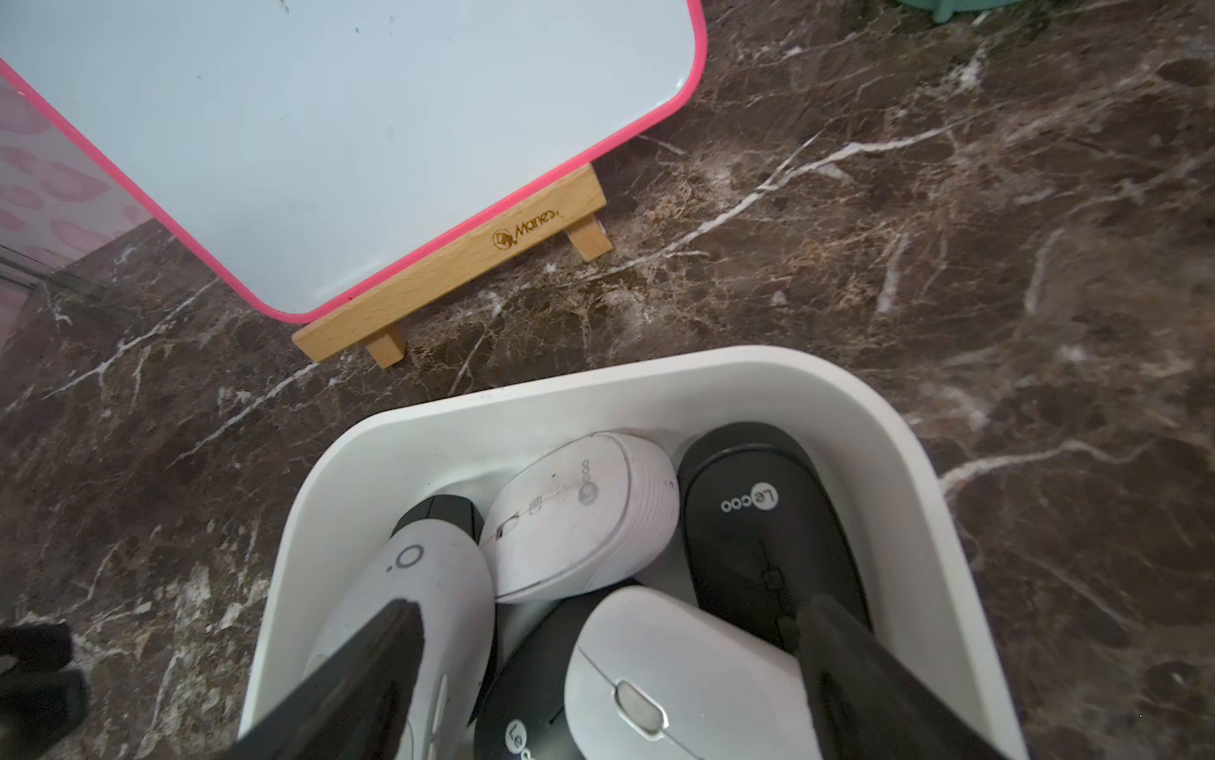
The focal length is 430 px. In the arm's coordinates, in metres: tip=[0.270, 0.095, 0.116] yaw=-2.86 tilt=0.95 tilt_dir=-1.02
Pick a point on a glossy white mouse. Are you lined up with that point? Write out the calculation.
Glossy white mouse: at (579, 520)
Going straight down, the gripper lands at: (689, 611)
Offset right in the picture ≈ -0.028 m
Offset up in the picture ≈ 0.029 m
Picture right, in the arm's axes = (cos(yaw), sin(yaw)) = (cos(-2.86), sin(-2.86)) = (-0.961, -0.278)
Picture up, in the arm's axes = (-sin(yaw), cos(yaw)) = (0.278, -0.961)
Move = offset right × picture right + offset up × picture up = -0.028 × (-0.961, -0.278) + 0.029 × (0.278, -0.961) = (0.035, -0.020) m
New position = tip + move = (0.270, 0.095) + (0.035, -0.020) = (0.305, 0.075) m
Length of the move = √(0.035² + (-0.020)²) = 0.040 m
Lined up (within 0.02 m)? 0.040 ≥ 0.02, so no
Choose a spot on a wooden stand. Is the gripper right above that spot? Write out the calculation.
Wooden stand: at (563, 207)
Going straight down, the gripper lands at: (689, 611)
Offset right in the picture ≈ -0.039 m
Offset up in the picture ≈ 0.172 m
Picture right, in the arm's axes = (cos(yaw), sin(yaw)) = (cos(-2.86), sin(-2.86)) = (-0.961, -0.278)
Picture up, in the arm's axes = (-sin(yaw), cos(yaw)) = (0.278, -0.961)
Move = offset right × picture right + offset up × picture up = -0.039 × (-0.961, -0.278) + 0.172 × (0.278, -0.961) = (0.085, -0.154) m
New position = tip + move = (0.270, 0.095) + (0.085, -0.154) = (0.355, -0.059) m
Length of the move = √(0.085² + (-0.154)²) = 0.176 m
Lined up (within 0.02 m)? 0.176 ≥ 0.02, so no
